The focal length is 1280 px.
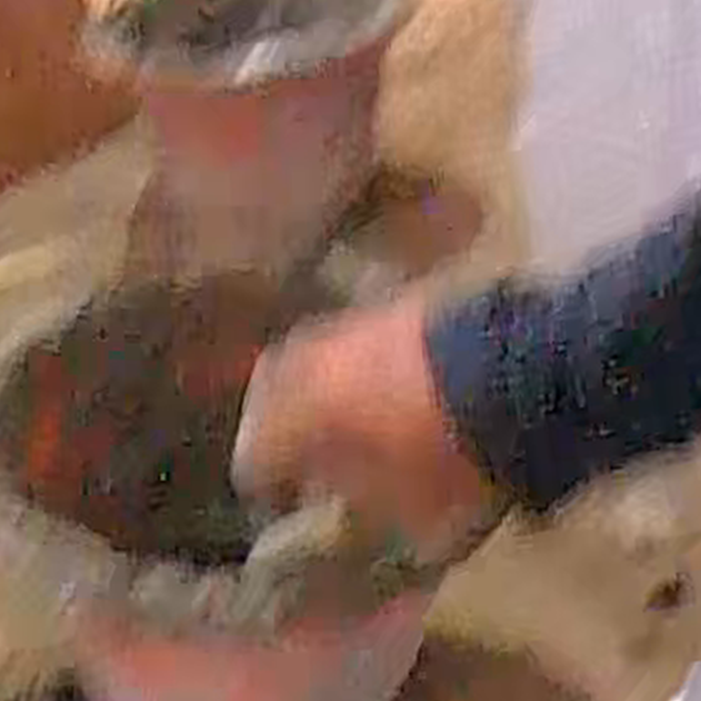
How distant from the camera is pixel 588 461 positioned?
19.69 inches

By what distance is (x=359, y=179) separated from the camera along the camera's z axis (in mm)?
1235

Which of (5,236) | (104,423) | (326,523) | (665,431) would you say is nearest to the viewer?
(665,431)

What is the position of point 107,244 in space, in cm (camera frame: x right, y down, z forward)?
(-25.9, -11.3, 136.1)

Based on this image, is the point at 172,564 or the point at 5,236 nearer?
the point at 172,564

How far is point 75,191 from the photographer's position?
4.309 feet

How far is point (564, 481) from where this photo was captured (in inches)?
19.90

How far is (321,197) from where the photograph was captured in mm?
1276

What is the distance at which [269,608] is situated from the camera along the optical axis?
564 mm

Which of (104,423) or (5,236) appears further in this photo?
(5,236)

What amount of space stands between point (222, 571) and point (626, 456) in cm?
18.4

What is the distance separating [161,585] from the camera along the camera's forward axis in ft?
1.845

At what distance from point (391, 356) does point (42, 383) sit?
0.234m

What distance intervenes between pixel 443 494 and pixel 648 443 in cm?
9.6

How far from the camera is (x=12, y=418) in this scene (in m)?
0.676

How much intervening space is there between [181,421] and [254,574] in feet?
0.469

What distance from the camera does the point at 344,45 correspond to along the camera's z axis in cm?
109.0

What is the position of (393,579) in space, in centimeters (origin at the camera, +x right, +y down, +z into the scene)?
(1.9, 10.1, 56.4)

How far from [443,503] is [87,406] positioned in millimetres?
226

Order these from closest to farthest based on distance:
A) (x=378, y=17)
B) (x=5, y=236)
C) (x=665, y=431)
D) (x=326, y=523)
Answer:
(x=665, y=431) < (x=326, y=523) < (x=378, y=17) < (x=5, y=236)

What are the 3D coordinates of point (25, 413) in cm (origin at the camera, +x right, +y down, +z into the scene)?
(-17.4, 3.4, 67.9)

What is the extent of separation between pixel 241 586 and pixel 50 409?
0.179 metres

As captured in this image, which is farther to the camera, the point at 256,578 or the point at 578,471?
the point at 256,578
